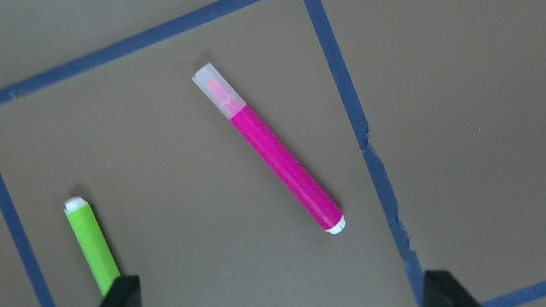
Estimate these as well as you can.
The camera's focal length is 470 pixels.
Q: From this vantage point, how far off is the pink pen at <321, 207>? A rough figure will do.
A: ~11 inches
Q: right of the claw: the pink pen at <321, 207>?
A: yep
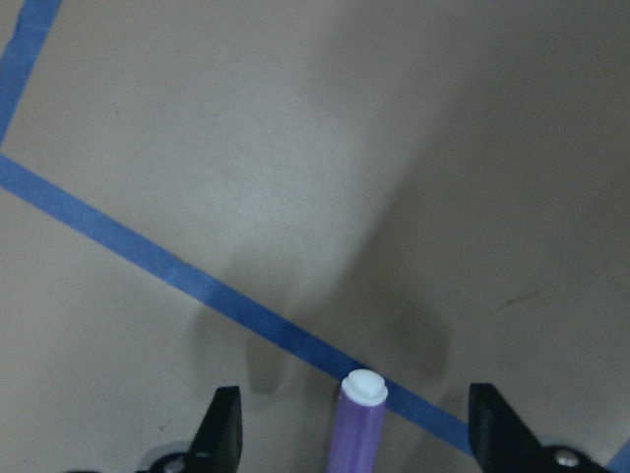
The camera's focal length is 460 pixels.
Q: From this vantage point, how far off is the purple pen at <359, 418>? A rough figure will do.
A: ~6 inches
